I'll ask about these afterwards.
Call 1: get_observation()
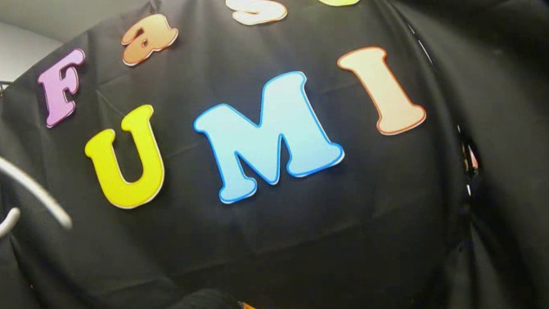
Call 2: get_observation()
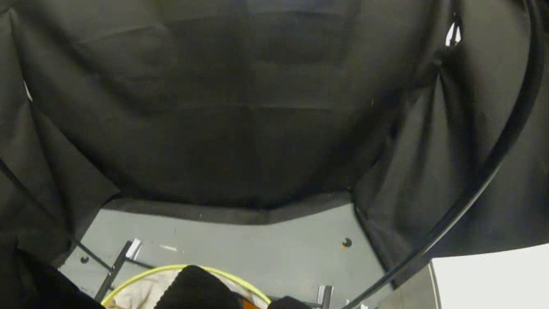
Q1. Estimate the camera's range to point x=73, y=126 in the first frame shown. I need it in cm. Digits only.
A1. 74.9

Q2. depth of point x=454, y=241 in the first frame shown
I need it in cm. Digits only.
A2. 62.7

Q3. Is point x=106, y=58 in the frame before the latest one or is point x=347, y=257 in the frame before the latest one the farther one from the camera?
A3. point x=106, y=58 in the frame before the latest one

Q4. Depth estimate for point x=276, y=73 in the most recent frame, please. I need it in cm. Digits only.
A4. 80.1

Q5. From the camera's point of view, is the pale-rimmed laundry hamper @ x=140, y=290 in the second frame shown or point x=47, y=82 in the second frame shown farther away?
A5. point x=47, y=82 in the second frame shown

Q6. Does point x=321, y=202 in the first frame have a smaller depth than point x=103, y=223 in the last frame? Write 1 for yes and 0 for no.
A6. 1

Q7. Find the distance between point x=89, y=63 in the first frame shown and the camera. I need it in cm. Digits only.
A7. 79.8

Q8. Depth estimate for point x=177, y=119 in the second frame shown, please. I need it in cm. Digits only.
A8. 86.3

